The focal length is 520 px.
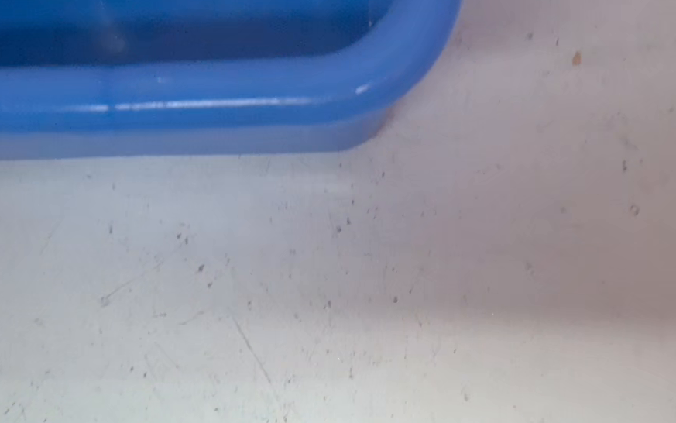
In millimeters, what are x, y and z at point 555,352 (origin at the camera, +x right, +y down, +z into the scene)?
(108, 65, 242)

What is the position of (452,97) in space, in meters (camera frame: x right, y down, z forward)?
(0.060, -0.053, 0.278)

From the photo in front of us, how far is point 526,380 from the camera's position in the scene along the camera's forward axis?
0.792 feet

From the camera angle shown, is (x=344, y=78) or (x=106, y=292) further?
(x=106, y=292)

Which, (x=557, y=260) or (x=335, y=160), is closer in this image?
(x=557, y=260)

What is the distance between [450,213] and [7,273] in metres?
0.238

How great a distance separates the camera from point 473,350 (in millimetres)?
249

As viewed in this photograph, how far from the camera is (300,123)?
16.9 centimetres

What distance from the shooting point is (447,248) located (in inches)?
10.32

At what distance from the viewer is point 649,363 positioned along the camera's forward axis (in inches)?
9.20

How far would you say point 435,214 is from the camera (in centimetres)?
26.7

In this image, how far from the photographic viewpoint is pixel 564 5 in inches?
10.98

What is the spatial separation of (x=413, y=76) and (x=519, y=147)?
5.07 inches

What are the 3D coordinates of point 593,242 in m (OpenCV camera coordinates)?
(0.128, 0.015, 0.251)

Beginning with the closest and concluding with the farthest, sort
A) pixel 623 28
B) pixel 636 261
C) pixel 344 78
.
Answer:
pixel 344 78 < pixel 636 261 < pixel 623 28

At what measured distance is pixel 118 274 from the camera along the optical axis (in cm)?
28.7

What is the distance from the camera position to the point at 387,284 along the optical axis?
26.3 centimetres

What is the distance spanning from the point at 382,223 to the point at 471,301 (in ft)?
0.193

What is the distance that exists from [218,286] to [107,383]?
0.076 meters

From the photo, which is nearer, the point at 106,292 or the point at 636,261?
the point at 636,261

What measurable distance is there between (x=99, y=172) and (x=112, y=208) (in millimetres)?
20

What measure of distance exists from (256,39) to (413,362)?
0.587ft

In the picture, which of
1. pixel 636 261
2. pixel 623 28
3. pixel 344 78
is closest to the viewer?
pixel 344 78
